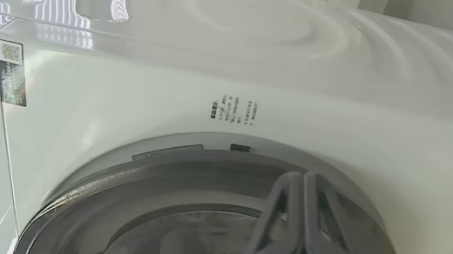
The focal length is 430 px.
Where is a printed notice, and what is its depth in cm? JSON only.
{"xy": [232, 109], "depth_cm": 42.7}
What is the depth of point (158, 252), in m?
0.529
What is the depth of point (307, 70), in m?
0.472
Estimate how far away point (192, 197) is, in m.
0.440
